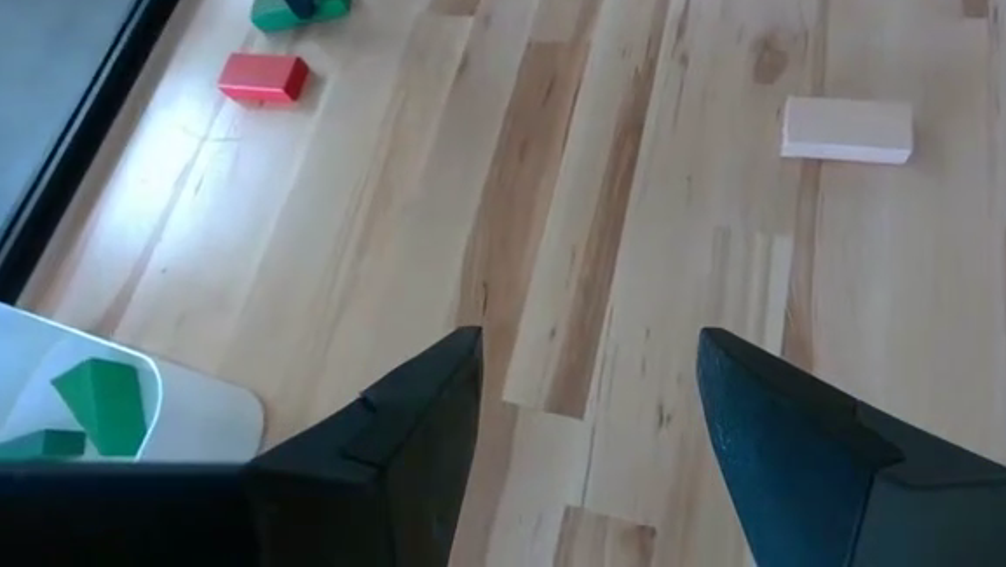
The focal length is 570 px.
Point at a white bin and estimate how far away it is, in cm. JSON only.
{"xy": [204, 416], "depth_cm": 27.2}
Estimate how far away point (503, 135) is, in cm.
35.4
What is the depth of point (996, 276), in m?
0.265
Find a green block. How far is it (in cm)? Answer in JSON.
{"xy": [96, 386], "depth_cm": 30.9}
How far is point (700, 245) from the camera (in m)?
0.302
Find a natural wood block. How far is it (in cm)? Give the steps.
Location: (841, 129)
Endpoints: (846, 159), (850, 100)
Size in pixels = √((850 - 846)² + (159 - 100)²) = 59 px
True size ≈ 3.2 cm
Depth = focal length · true size / size in pixels = 570 · 3.2 / 59 = 30.9 cm
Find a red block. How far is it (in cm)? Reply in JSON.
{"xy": [262, 77], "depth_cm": 39.9}
